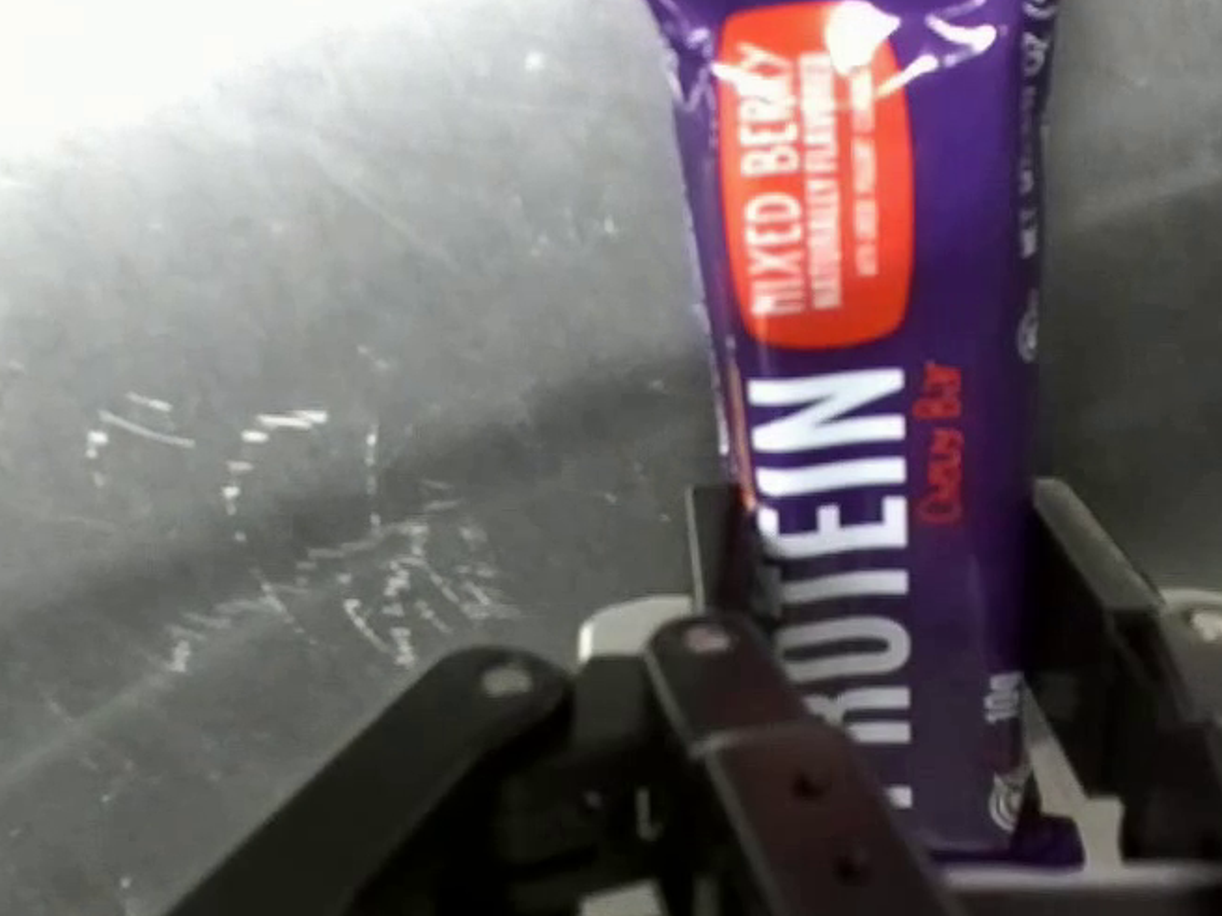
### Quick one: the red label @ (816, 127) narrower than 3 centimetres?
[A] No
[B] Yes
[B]

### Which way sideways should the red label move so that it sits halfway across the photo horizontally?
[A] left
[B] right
[A]

